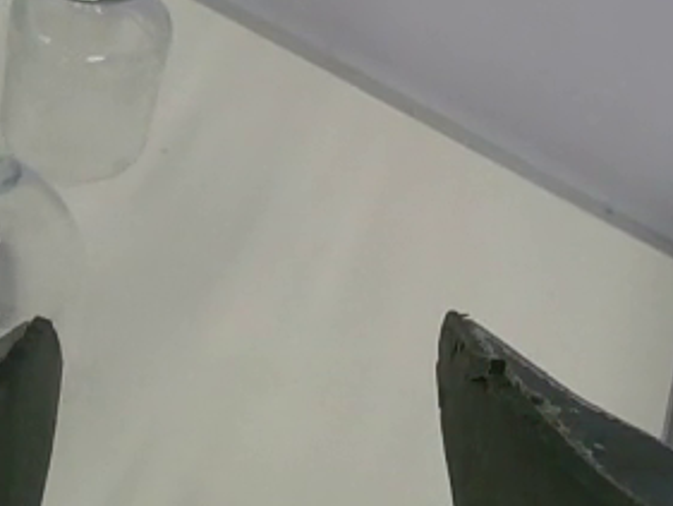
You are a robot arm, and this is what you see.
**Report the depth difference of the spot at <453, 233> with respect to the spot at <461, 466>. Tell me briefly.**
Something like 64.4 cm.

**In this picture, how far from the camera is the spot at <552, 413>? Answer in a sentence.**
That's 10.4 cm.

**how far the spot at <453, 53> from the spot at <453, 233>
Tell me briefly.**
Close to 15.8 cm.

**What's the distance from my viewpoint to the spot at <453, 53>? Tell me briefly.**
Maybe 80.7 cm.

**Give me the range from the camera to the spot at <461, 113>. Tell me briefly.**
Maybe 84.7 cm.

